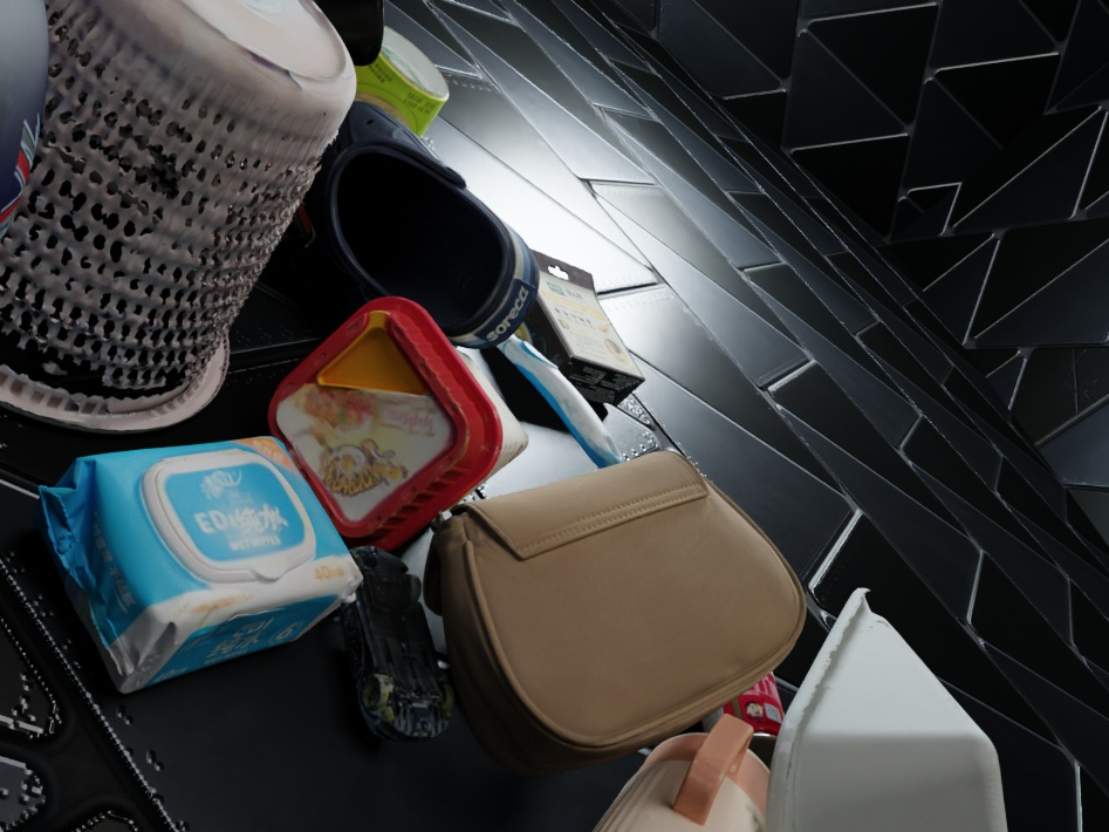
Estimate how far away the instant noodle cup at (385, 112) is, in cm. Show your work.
Opposite edges: (390, 28), (314, 189)
True span across the view ≈ 14.0 cm
Span in the image = √((390 − 314)² + (189 − 28)²) = 178 px
Focal length ≈ 1070 px
Depth = focal length × true span / span in the image = 1070 × 14.0 / 178 = 84.2 cm
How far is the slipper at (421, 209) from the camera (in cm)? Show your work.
Opposite edges: (327, 148), (513, 334)
True span across the view ≈ 17.3 cm
Span in the image = √((513 − 327)² + (334 − 148)²) = 263 px
Depth = focal length × true span / span in the image = 1070 × 17.3 / 263 = 70.4 cm
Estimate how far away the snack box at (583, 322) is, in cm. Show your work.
Opposite edges: (538, 275), (643, 381)
True span across the view ≈ 13.1 cm
Span in the image = √((643 − 538)² + (381 − 275)²) = 149 px
Depth = focal length × true span / span in the image = 1070 × 13.1 / 149 = 94.1 cm
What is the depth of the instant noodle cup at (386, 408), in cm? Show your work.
Opposite edges: (322, 342), (450, 508)
True span across the view ≈ 12.1 cm
Span in the image = √((450 − 322)² + (508 − 342)²) = 210 px
Depth = focal length × true span / span in the image = 1070 × 12.1 / 210 = 61.7 cm
